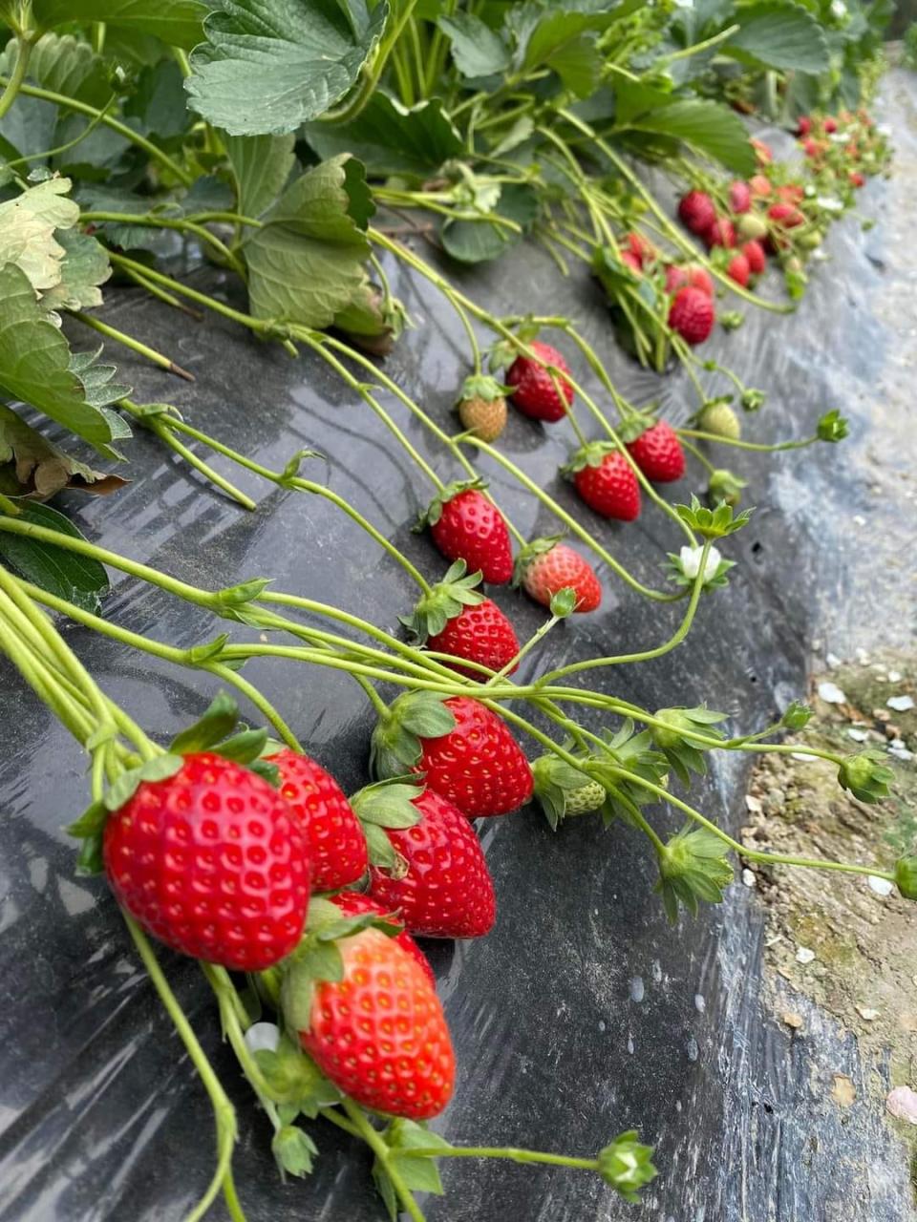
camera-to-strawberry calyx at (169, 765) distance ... 29.1 cm.
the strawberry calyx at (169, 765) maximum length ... 3.9 cm.
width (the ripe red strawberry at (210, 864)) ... 3.5 cm.
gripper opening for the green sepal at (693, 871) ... 2.4 cm.
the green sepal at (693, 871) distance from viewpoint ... 37.8 cm.
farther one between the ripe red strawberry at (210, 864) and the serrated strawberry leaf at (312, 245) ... The serrated strawberry leaf.
